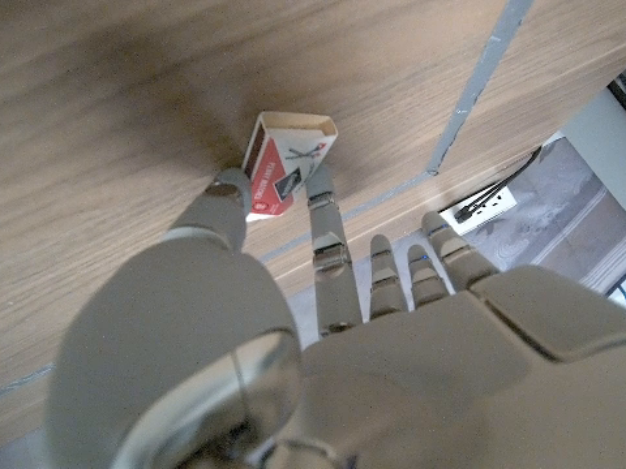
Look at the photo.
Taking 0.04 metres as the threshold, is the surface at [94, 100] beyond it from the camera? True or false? true
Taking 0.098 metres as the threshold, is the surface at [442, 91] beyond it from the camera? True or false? true
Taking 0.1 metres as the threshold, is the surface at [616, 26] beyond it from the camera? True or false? true
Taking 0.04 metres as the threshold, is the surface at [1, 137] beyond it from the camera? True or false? true
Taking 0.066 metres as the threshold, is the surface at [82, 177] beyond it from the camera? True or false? true
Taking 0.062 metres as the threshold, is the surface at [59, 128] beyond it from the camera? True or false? true
